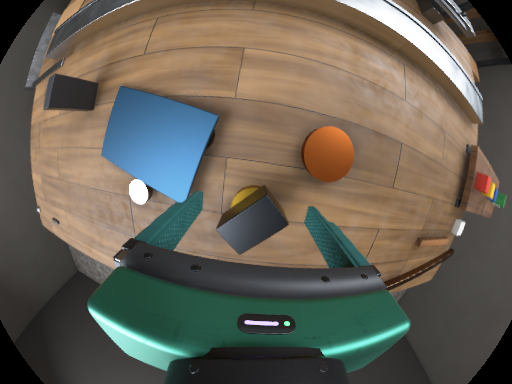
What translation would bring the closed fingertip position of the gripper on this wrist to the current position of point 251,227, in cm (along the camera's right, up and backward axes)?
(-0.5, -2.4, -0.2)

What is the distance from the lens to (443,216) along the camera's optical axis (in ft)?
0.948

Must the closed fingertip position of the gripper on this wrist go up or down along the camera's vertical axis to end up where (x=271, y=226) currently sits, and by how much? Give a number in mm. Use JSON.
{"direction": "down", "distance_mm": 23}

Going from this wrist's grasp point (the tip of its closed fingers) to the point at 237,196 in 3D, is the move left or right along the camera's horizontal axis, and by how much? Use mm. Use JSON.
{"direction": "left", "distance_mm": 26}

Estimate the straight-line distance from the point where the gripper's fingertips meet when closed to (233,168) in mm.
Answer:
79

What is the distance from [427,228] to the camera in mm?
296

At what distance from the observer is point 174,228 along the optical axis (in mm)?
122

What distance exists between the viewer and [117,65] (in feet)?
0.628

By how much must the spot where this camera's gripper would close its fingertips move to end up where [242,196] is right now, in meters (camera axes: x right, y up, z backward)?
(-0.019, 0.013, -0.043)

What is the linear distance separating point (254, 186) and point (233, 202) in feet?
0.128

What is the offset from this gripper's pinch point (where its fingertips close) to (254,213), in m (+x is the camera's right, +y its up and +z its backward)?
(-0.001, -0.006, 0.004)

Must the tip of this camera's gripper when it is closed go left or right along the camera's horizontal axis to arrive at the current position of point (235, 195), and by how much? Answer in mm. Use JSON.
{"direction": "left", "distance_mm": 30}

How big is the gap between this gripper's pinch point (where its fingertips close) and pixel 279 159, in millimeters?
88

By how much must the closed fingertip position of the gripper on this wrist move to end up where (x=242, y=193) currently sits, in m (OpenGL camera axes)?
(-0.019, 0.017, -0.041)

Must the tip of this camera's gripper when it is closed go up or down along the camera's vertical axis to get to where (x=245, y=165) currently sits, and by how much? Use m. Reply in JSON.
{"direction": "up", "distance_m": 0.059}

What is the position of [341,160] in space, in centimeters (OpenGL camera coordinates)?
(12.9, 4.7, -23.5)

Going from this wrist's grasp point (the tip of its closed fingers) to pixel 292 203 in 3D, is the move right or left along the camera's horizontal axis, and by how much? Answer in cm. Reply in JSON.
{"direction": "right", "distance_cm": 5.9}

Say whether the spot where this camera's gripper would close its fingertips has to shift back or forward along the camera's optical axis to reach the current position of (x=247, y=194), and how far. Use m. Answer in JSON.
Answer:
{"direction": "forward", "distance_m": 0.042}
